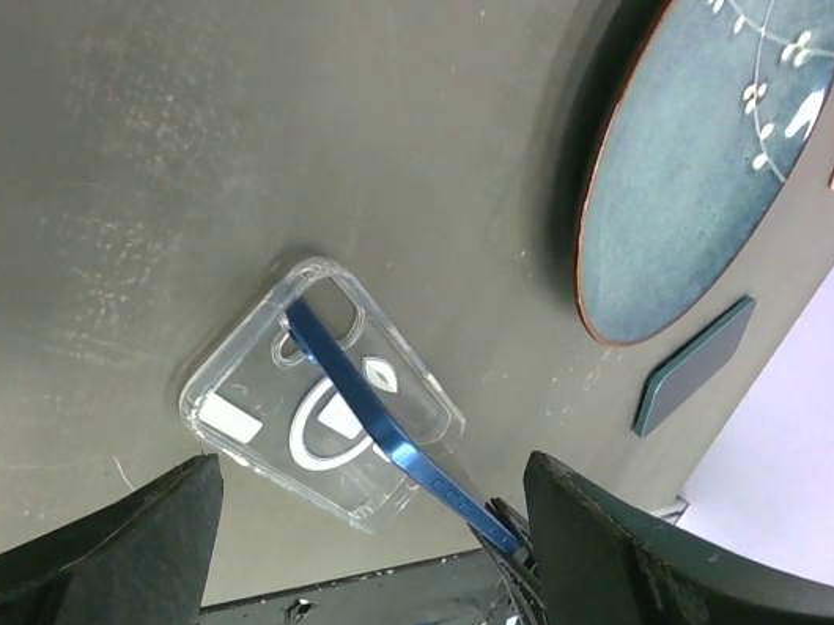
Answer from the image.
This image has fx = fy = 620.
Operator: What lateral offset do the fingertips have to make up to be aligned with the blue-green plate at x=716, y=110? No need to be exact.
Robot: 172 millimeters right
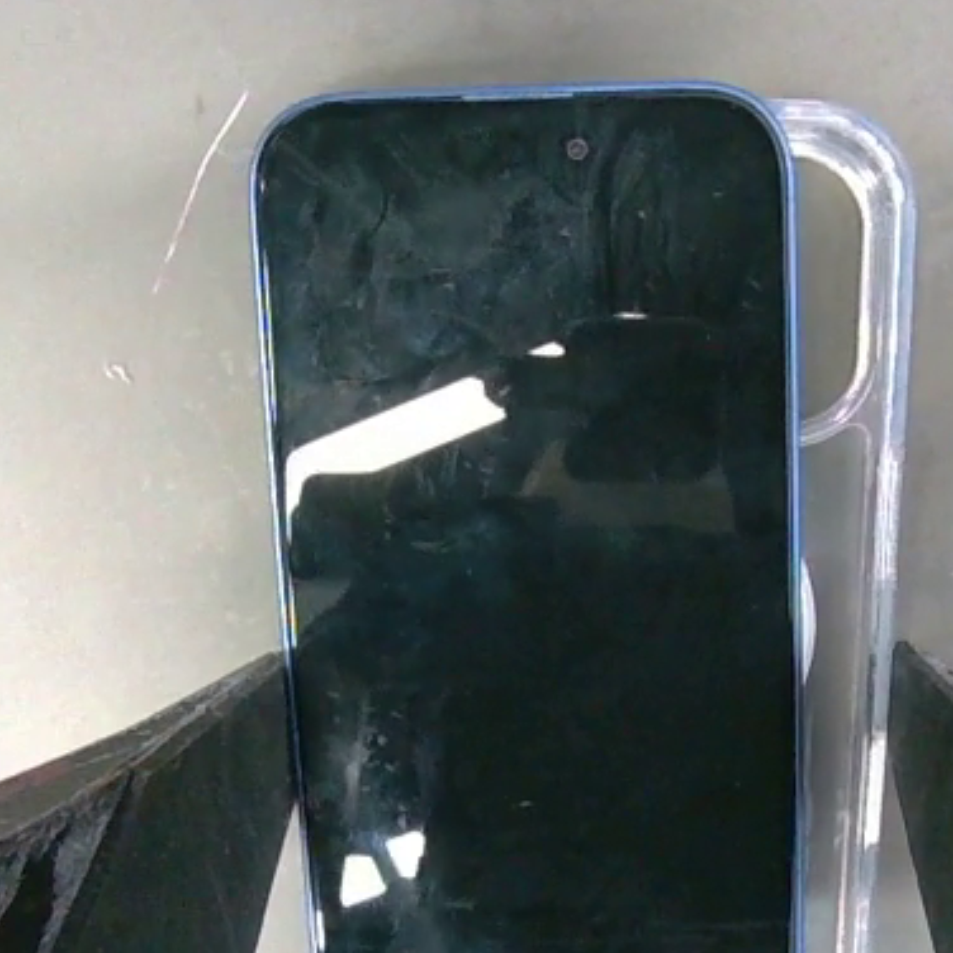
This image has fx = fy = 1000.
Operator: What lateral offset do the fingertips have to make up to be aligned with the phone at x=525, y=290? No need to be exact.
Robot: 9 millimeters left
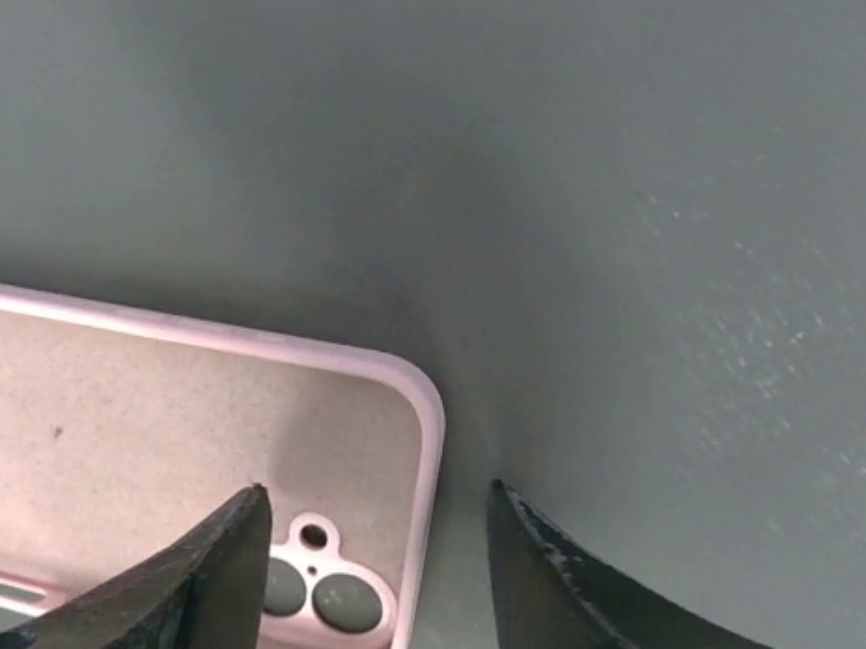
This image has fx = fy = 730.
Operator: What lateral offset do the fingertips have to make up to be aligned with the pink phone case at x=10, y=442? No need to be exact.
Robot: 87 millimeters left
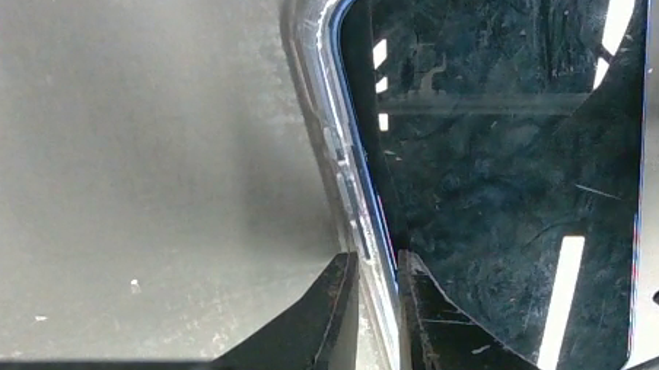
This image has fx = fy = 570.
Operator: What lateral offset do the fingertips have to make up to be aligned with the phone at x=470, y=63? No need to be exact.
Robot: 20 millimeters right
